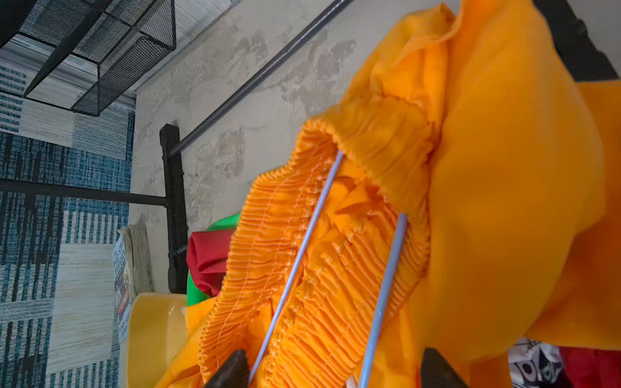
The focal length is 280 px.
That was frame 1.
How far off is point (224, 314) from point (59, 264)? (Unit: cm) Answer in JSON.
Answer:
{"answer_cm": 68.3}
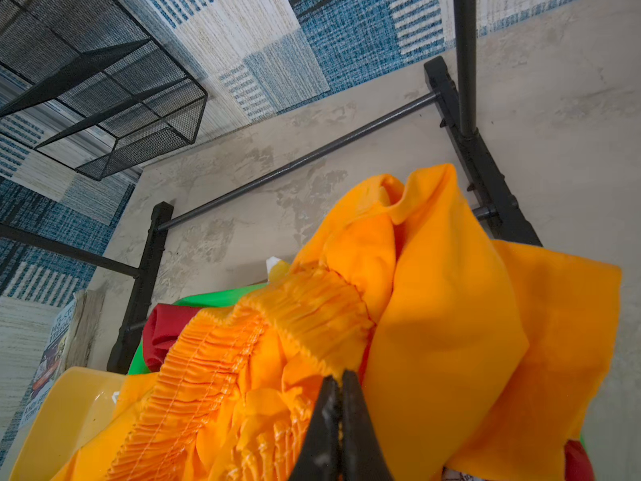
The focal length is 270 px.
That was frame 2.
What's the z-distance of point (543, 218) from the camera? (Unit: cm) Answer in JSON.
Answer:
{"answer_cm": 25.0}
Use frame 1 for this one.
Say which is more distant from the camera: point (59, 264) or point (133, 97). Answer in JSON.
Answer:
{"answer": "point (133, 97)"}
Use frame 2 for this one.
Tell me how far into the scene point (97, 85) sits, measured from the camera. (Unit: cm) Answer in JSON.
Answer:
{"answer_cm": 58.3}
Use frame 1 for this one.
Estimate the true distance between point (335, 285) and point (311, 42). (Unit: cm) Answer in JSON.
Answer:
{"answer_cm": 35.2}
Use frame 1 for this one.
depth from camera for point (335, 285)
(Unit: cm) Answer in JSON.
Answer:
{"answer_cm": 14.3}
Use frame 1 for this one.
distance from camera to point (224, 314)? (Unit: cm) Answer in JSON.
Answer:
{"answer_cm": 19.1}
